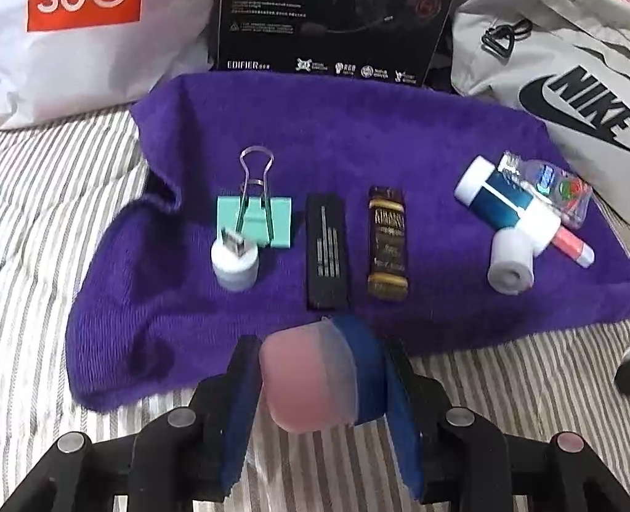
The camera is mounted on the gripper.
I'm trying to figure out if the pink stick seen at (572,247) or the purple towel seen at (387,130) is closer to the camera. Which?
The pink stick.

What is the direct line distance between the blue-white tube seen at (507,204) and the brown bar seen at (388,250)?
3.7 inches.

Can you tell how far the spot at pixel (568,76) is from the camera?
10.6 inches.

Let me know whether the brown bar seen at (388,250) is farther from the camera than 5 inches.
Yes.

How far does the camera sit from the blue-white tube seen at (507,204)?
8.9 inches.

At what distance from the camera does the white roll seen at (510,262) appear?
8.0 inches.

